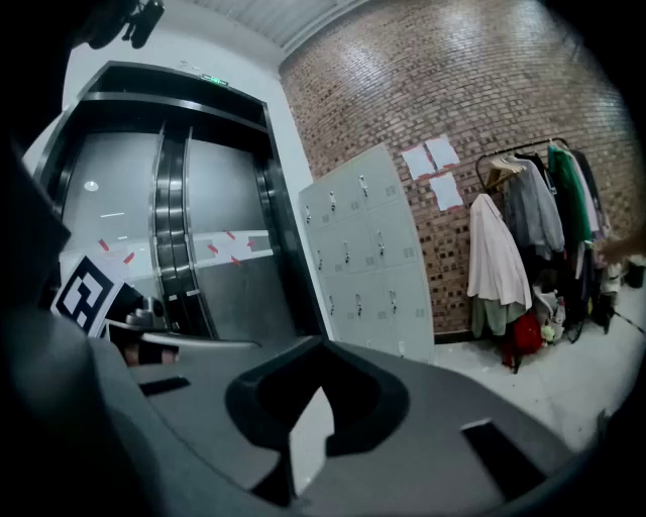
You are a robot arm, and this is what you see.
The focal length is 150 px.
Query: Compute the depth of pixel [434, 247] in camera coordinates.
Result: Looks like 1.174 m.
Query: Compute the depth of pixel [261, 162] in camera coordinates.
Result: Looks like 1.469 m.
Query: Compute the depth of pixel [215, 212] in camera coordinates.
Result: Looks like 1.032 m.
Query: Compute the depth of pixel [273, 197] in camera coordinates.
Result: Looks like 1.420 m.
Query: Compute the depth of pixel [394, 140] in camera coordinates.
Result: Looks like 1.211 m.
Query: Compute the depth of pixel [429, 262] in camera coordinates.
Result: Looks like 1.214 m.
